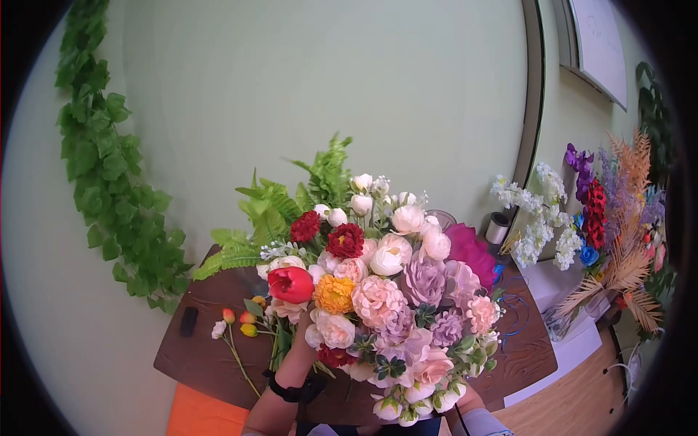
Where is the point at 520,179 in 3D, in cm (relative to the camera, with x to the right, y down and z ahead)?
(60.5, -12.0, 57.1)

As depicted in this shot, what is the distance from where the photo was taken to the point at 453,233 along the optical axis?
261mm

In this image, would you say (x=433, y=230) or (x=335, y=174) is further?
(x=335, y=174)

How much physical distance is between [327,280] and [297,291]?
0.03 metres

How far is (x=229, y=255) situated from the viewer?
26.4 cm

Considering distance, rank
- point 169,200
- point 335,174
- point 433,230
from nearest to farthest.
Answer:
point 433,230 < point 335,174 < point 169,200

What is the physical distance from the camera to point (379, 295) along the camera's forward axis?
0.17 meters

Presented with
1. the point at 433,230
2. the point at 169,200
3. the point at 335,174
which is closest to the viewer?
the point at 433,230

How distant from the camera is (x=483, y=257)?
0.21 meters

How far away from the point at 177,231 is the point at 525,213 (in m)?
1.30

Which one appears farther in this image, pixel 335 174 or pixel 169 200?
pixel 169 200

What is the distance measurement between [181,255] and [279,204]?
0.79 meters

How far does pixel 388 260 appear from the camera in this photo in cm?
18.1

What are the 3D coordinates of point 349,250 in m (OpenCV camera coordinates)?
(0.007, 0.033, 0.211)

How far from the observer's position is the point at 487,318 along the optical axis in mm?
162

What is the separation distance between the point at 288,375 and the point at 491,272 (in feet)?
1.08

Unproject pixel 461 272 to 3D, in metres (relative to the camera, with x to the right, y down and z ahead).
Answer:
(0.120, 0.058, 0.196)

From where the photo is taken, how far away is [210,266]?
9.83 inches

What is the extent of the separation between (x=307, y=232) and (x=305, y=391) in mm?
306

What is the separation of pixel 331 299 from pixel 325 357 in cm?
6.3

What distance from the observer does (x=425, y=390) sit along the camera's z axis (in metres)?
0.16

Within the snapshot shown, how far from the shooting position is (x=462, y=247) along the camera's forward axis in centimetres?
23.2
